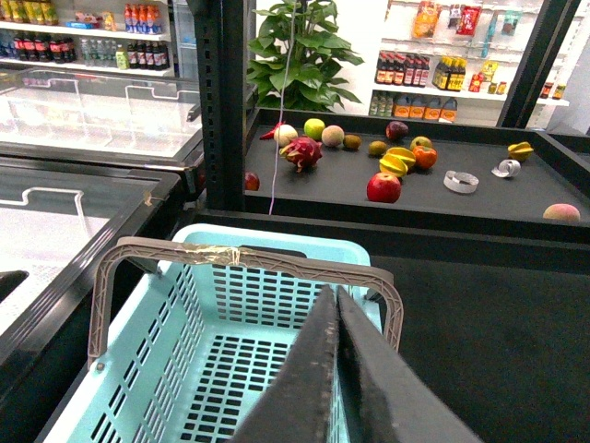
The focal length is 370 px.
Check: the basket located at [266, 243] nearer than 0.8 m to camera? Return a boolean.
true
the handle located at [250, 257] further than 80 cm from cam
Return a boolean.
false
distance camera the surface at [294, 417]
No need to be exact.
approx. 6 cm
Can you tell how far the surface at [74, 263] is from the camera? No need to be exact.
approx. 55 cm
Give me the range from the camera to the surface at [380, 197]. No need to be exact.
approx. 108 cm
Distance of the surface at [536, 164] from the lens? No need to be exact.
approx. 143 cm
